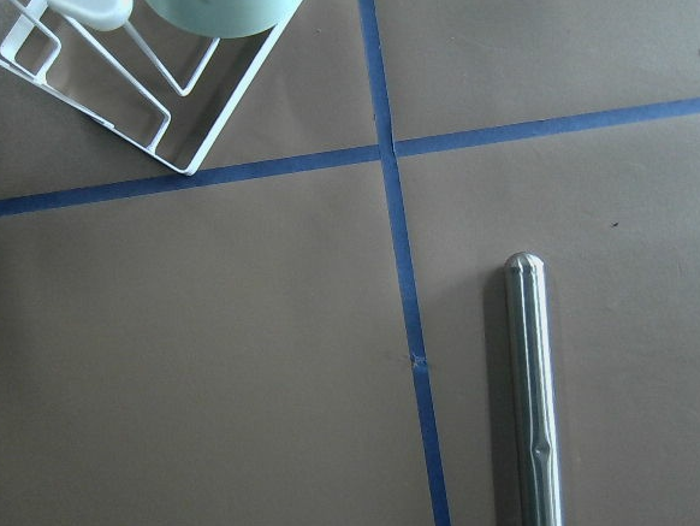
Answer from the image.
Q: From where this photo was taken, how far away is the spot at (283, 290)?
a: 28.7 inches
b: 60.1 inches
c: 6.5 inches
d: 13.7 inches
A: d
Q: How far back from the lens is the spot at (498, 272)?
a: 23.7 inches
b: 13.8 inches
A: b
Q: How much distance separates the camera from the spot at (278, 160)?
a: 3.7 inches
b: 26.2 inches
c: 7.1 inches
d: 13.6 inches
A: d
Q: Where along the depth axis is the spot at (540, 267), counting from the camera?
a: 4.3 inches
b: 7.5 inches
c: 13.2 inches
A: c
Q: What is the distance between the camera and the spot at (101, 165)?
a: 13.5 inches
b: 51.8 inches
c: 26.4 inches
A: a
Q: The spot at (336, 498) — depth?
a: 13.8 inches
b: 6.5 inches
c: 9.5 inches
A: a
Q: Please report the distance between the lens and the spot at (208, 397).
a: 138.8 inches
b: 13.6 inches
c: 29.6 inches
d: 64.1 inches
A: b
